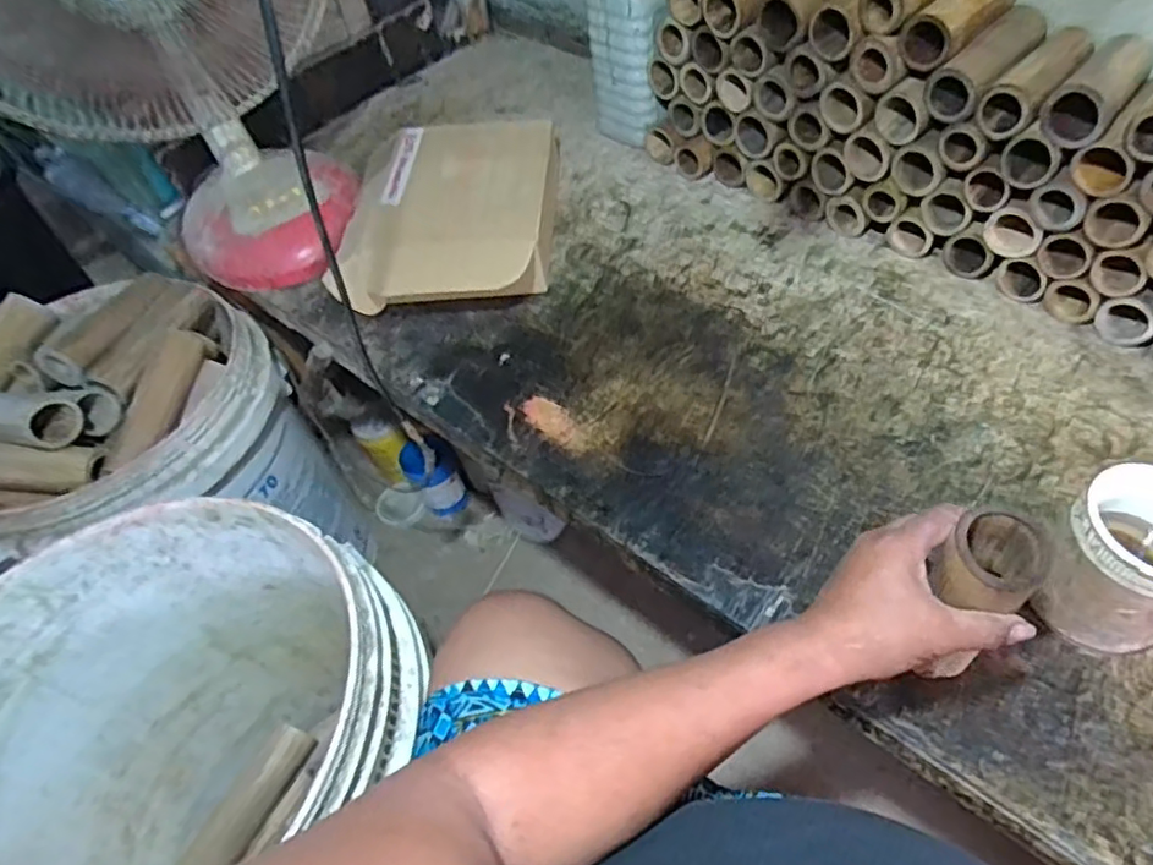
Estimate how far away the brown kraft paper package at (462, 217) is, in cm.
90.2
